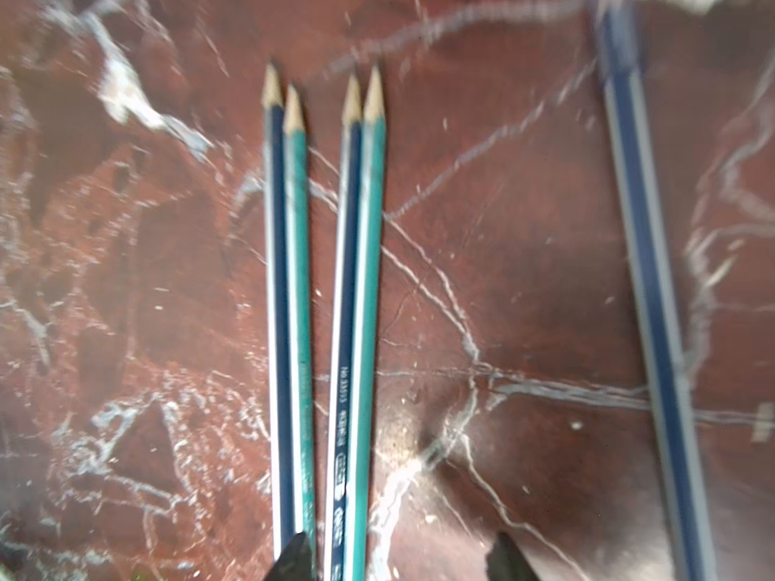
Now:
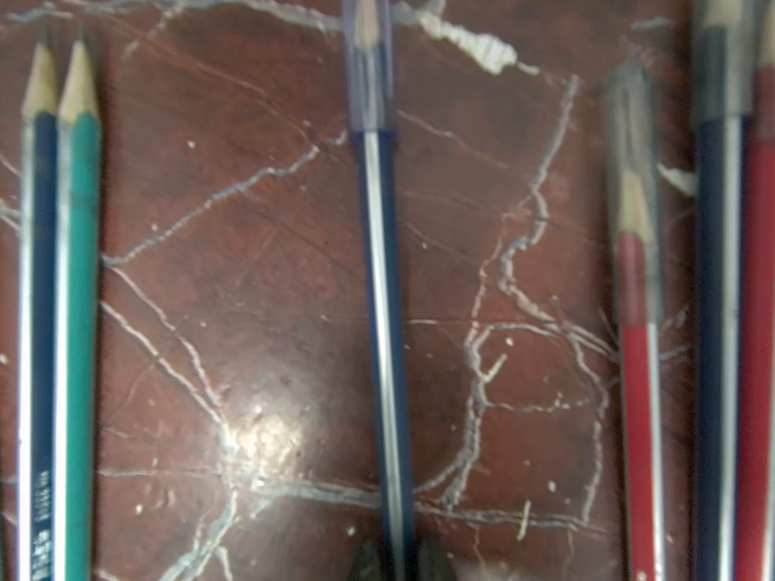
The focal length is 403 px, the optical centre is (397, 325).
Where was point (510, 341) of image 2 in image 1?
[735, 245]
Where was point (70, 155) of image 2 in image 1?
[370, 143]
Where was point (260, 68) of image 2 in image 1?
[497, 57]
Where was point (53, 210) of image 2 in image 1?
[358, 182]
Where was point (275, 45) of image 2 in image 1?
[508, 38]
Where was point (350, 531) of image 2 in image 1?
[576, 425]
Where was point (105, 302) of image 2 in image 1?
[384, 246]
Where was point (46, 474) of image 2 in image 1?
[347, 368]
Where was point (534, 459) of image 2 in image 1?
[770, 359]
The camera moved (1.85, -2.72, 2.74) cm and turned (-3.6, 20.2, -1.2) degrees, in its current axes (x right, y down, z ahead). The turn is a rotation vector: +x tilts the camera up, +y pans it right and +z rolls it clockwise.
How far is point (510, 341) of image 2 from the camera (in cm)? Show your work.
In image 1: (735, 245)
Lens distortion: small
With the camera's turn undone = (735, 245) rotated by (3.6, -20.2, 1.2) degrees = (546, 240)
Shift in y = 240 − 341 = -101 px
Pixels from centre = 240 − 325 = -85 px
Depth = (focal length × move down − pixels from centre × move ahead) / shift = (403 × (-2.72) − (-85) × 2.74) / (-101) = (-1096.16 − (-232.9)) / (-101) = -863.26 / (-101) = 8.5 cm
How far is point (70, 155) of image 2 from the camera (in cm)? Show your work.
In image 1: (370, 143)
Lens distortion: small, but non-square pixels can throw off triangulation
Depth by eye ≈ 8.2 cm
